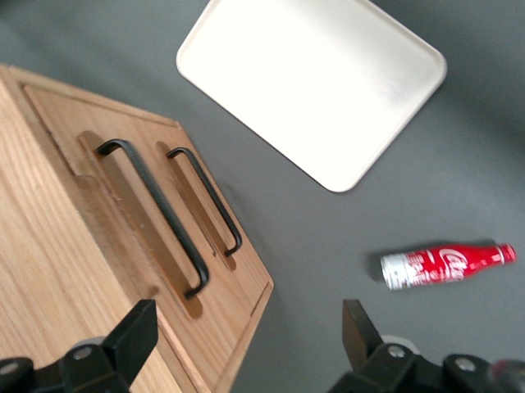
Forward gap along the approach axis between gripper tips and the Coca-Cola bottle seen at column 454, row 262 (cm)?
Approx. 32 cm
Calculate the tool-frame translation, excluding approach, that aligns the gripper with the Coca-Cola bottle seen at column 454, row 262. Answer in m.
Right 0.30 m; down 0.09 m
